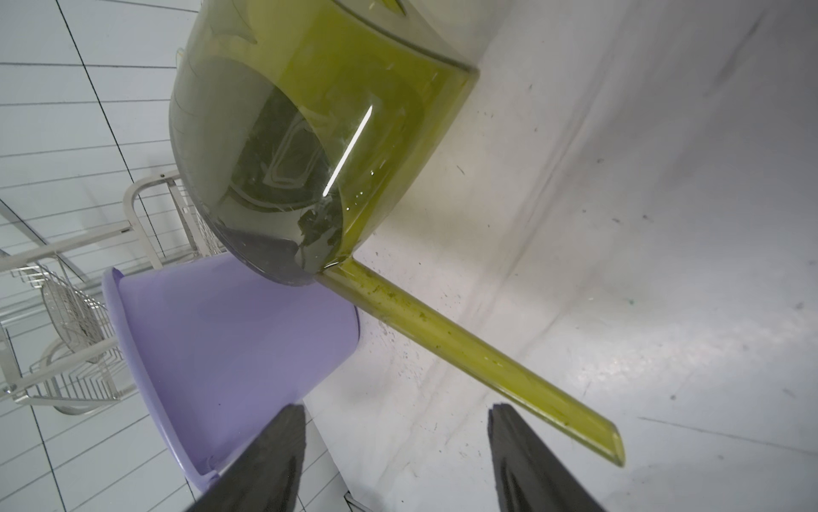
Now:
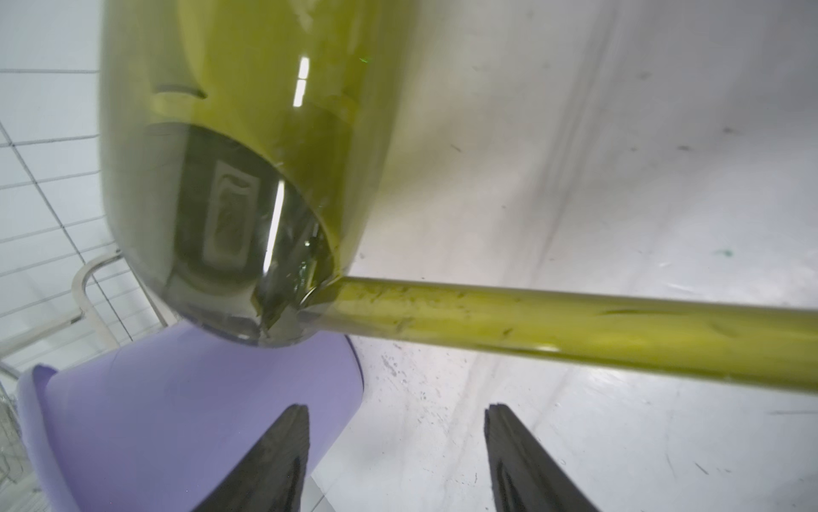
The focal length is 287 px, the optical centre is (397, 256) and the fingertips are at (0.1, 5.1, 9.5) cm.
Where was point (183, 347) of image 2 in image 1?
[222, 277]
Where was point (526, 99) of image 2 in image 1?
[518, 150]
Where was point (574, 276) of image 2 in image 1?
[529, 292]
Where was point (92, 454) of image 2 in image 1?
[156, 342]
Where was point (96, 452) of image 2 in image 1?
[158, 342]
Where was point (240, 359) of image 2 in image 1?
[266, 296]
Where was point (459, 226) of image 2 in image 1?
[453, 231]
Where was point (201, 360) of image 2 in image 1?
[236, 290]
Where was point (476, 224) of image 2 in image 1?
[467, 233]
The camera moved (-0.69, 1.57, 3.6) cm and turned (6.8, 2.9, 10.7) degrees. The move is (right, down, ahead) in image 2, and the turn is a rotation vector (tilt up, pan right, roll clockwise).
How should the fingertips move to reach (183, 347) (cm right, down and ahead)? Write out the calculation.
In image 1: (222, 277)
Lens distortion: small
Without the rotation = (222, 277) rotated by (-6.8, -2.9, -10.7) degrees = (208, 348)
Shift in x = 208 - 183 = 25 px
Pixels from centre = 208 - 397 = -189 px
Depth = (focal length × move right - pixels from centre × move ahead) / shift = (287 × (-0.69) - (-189) × 3.6) / 25 = (-198.03 - (-680.4)) / 25 = 482.37 / 25 = 19.3 cm
Right of the camera ≈ -14.4 cm
Down from the camera ≈ 5.7 cm
Offset = (right, down, depth) - fingertips = (-14.4, 5.7, 19.3) - (0.1, 5.1, 9.5) = (-14.5, 0.6, 9.8) cm
Between the fingers? no
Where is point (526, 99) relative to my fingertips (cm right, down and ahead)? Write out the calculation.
In image 1: (518, 150)
Lens distortion: small
Without the rotation = (518, 150) rotated by (-6.8, -2.9, -10.7) degrees = (480, 171)
Shift in y = 171 - 99 = 72 px
Pixels from centre = 171 - 256 = -85 px
Depth = (focal length × move down - pixels from centre × move ahead) / shift = (287 × 1.57 - (-85) × 3.6) / 72 = (450.59 - (-306)) / 72 = 756.59 / 72 = 10.5 cm
Right of the camera ≈ 4.8 cm
Down from the camera ≈ -5.4 cm
Offset = (right, down, depth) - fingertips = (4.8, -5.4, 10.5) - (0.1, 5.1, 9.5) = (4.7, -10.5, 1.0) cm
Between the fingers? no
